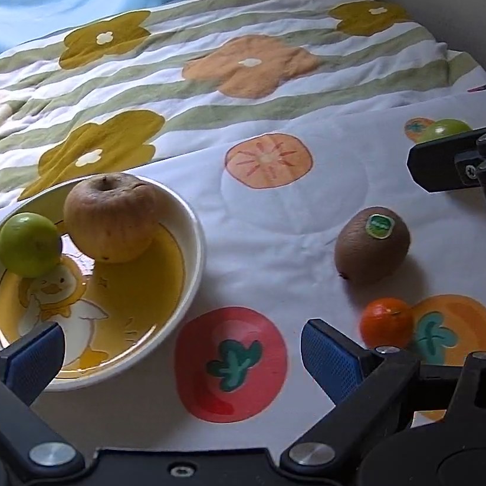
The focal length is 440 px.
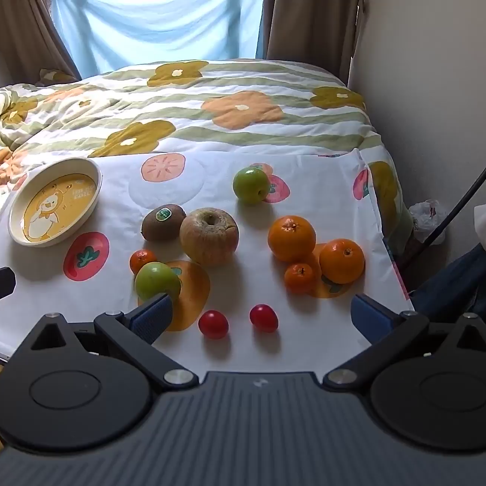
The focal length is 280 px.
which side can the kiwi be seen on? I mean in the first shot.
Right
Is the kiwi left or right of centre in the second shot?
Left
